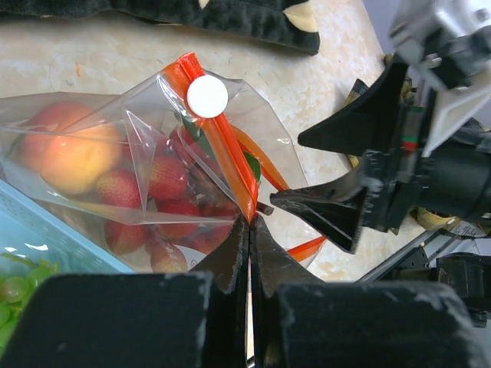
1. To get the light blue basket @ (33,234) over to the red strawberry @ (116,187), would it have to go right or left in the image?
right
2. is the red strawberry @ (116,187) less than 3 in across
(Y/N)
Y.
